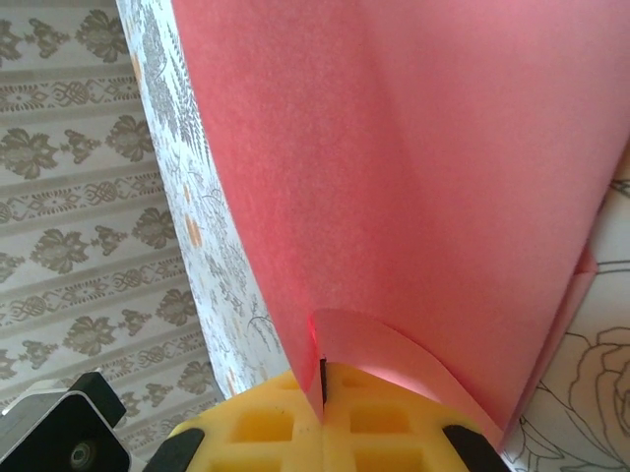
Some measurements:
From where the picture was taken, the pink paper at (413, 167) is about 7.3 centimetres away.
The range from the camera to the spot at pixel (3, 198) is 51.4 centimetres.
Seen from the camera, the spot at pixel (329, 400) lies at a depth of 7.1 centimetres.
The spot at pixel (202, 179) sits 28.0 centimetres from the camera.
The spot at pixel (107, 348) lies at roughly 61.1 centimetres from the camera.
